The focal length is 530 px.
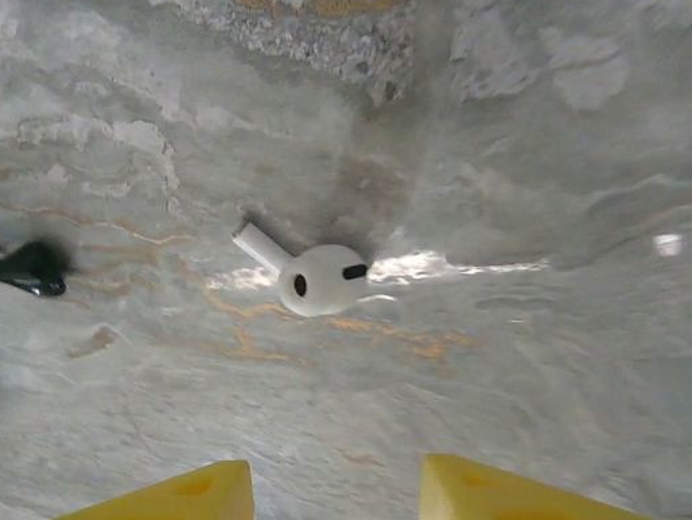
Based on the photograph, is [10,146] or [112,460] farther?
[112,460]

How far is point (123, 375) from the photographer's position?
0.534 feet

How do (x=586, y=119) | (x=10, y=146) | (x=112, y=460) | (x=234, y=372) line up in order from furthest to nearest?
(x=112, y=460), (x=234, y=372), (x=10, y=146), (x=586, y=119)

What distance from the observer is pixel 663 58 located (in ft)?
0.298

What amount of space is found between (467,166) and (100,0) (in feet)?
0.265

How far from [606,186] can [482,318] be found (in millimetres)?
39

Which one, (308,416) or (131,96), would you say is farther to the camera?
(308,416)

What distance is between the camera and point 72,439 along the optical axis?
188mm

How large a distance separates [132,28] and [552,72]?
8.2 centimetres

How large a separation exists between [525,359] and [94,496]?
0.181m

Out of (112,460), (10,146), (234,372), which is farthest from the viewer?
(112,460)

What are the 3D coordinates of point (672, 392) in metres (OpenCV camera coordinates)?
(0.076, 0.031, 0.123)

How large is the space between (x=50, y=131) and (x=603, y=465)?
16.4 cm

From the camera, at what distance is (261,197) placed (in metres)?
0.120

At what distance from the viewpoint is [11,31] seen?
11.3cm

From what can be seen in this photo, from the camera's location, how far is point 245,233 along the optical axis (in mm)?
126

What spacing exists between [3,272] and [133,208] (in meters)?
0.040

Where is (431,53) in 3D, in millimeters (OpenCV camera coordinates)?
(16, -38, 98)

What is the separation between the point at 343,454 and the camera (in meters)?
0.159

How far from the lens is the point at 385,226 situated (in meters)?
0.117

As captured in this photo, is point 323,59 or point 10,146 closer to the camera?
point 323,59

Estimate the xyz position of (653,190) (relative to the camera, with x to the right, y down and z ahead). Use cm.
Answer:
(5.8, -1.3, 10.1)

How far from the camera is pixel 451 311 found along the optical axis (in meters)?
0.125
